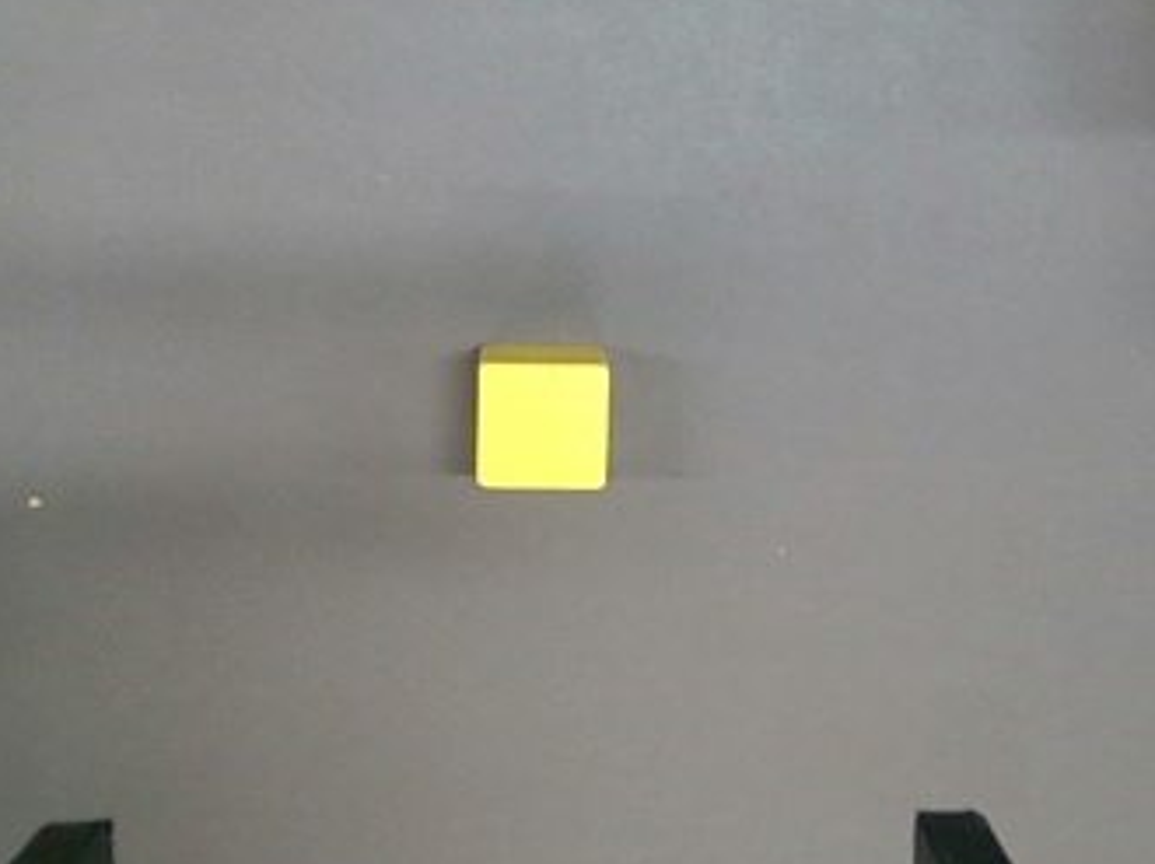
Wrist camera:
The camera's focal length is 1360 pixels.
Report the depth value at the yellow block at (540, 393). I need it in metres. 0.516 metres.
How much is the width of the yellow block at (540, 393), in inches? 1.9 inches.
